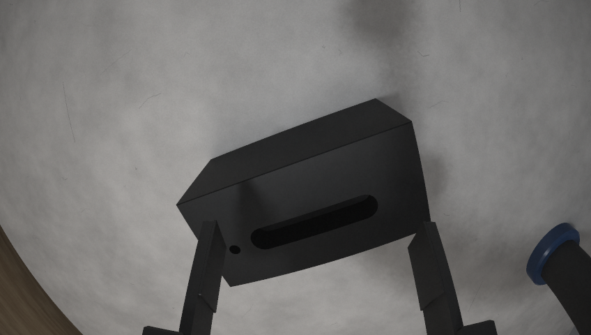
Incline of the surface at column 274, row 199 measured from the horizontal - 0°
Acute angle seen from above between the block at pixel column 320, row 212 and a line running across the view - 21°
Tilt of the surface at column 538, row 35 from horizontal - 0°
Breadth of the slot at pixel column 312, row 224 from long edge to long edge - 1.5 cm
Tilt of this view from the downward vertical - 23°
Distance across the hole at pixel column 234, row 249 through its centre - 0.7 cm
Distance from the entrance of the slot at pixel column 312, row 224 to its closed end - 1.9 cm
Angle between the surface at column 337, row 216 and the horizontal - 90°
